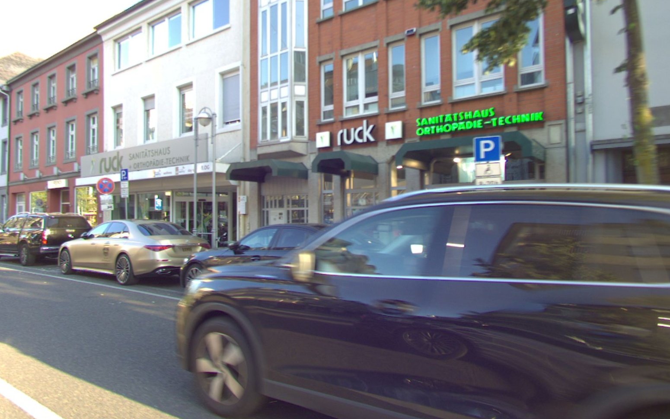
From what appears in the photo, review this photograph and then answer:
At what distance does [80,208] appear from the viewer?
20959 mm

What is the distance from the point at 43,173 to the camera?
22763 millimetres

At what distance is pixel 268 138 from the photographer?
13.8 metres

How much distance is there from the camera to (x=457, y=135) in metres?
9.88

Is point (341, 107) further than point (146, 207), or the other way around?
point (146, 207)

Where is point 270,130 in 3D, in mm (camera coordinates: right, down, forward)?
(-1913, -2257, 12600)

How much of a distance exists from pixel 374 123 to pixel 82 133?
16258 mm

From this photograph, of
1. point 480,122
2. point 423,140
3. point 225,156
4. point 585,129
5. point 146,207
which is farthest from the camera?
point 146,207

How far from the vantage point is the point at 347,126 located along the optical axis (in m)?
11.5

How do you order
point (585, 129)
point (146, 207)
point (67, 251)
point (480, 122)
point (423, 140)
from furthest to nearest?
1. point (146, 207)
2. point (67, 251)
3. point (423, 140)
4. point (480, 122)
5. point (585, 129)

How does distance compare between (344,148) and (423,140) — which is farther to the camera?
(344,148)

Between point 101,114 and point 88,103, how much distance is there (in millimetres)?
1419

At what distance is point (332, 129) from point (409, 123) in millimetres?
2305

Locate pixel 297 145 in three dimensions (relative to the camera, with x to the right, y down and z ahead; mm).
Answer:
(-1080, -1755, 12147)

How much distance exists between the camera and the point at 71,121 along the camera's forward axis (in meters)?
21.0

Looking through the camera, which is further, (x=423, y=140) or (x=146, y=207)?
(x=146, y=207)

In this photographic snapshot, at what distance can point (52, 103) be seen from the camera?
74.7ft

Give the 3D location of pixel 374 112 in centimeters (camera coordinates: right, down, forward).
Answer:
(99, -240, 1105)

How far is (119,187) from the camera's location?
46.4 ft

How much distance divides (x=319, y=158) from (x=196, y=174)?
4.17m

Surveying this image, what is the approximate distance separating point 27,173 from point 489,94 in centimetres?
2592

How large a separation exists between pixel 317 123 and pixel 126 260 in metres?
6.01

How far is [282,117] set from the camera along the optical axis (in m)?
14.4
